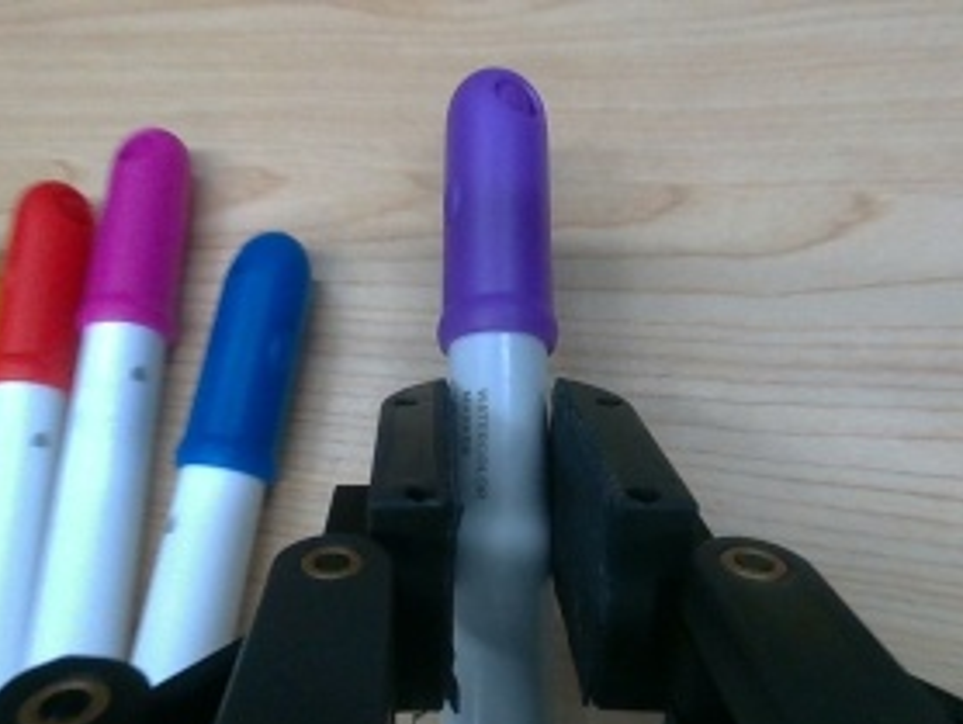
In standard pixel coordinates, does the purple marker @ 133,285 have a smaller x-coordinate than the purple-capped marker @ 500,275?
yes
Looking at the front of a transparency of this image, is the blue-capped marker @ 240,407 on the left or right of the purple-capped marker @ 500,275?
left
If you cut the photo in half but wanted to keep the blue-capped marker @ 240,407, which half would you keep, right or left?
left
